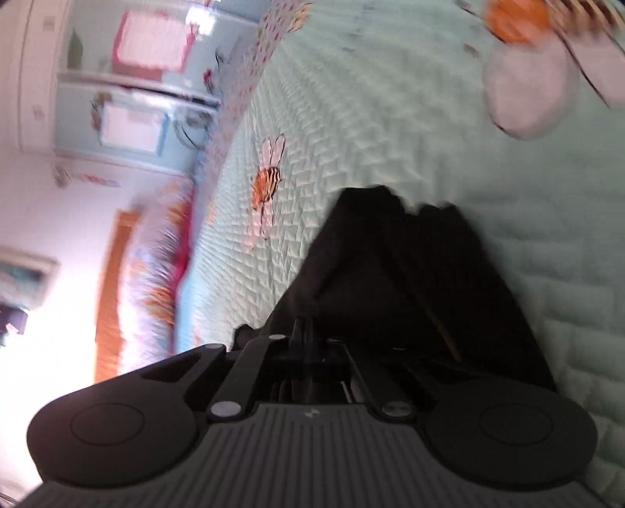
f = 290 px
<question>Could you estimate how far the surface at [115, 344] is from the camera? No need to be exact.</question>
<answer>120 centimetres.</answer>
<question>I'd like to know which is nearer the camera: the surface at [145, 444] or the surface at [466, 50].</question>
<answer>Going with the surface at [145, 444].</answer>
<question>What is the true 3D distance from the surface at [314, 114] to the surface at [466, 50]? No need to be exact.</question>
<answer>Roughly 19 centimetres.</answer>
<question>In terms of depth, which comes first from the camera: the surface at [198, 251] or the surface at [329, 97]?</question>
<answer>the surface at [329, 97]</answer>
<question>If I drew a straight line from the surface at [302, 365] to the surface at [329, 97], how long would it be? No need to be exact.</question>
<answer>roughly 26 centimetres</answer>
